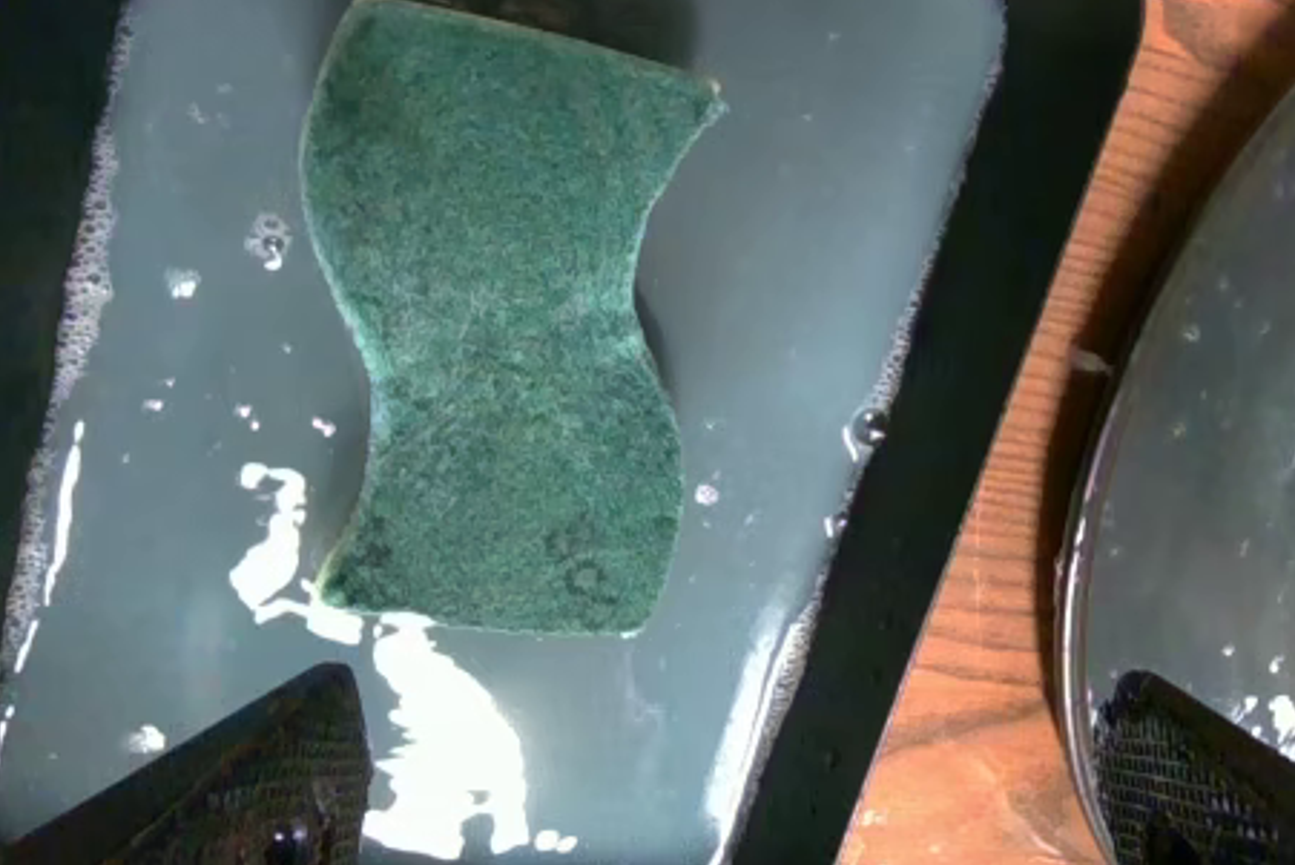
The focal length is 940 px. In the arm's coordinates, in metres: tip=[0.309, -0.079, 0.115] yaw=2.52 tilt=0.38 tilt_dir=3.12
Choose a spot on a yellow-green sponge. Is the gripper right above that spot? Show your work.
Yellow-green sponge: pixel (501, 139)
Spot straight below the gripper: (573, 441)
Offset right in the image ≈ -0.012 m
Offset up in the image ≈ 0.059 m
Image right, in the arm's axes = (cos(yaw), sin(yaw)) = (cos(2.52), sin(2.52)) = (-0.813, 0.582)
Image up, in the arm's axes = (-sin(yaw), cos(yaw)) = (-0.582, -0.813)
Move = offset right × image right + offset up × image up = -0.012 × (-0.813, 0.582) + 0.059 × (-0.582, -0.813) = (-0.025, -0.055) m
Target = tip + move = (0.309, -0.079) + (-0.025, -0.055) = (0.284, -0.134) m
Distance to move = √((-0.025)² + (-0.055)²) = 0.060 m
Lined up (within 0.02 m)? 0.060 ≥ 0.02, so no
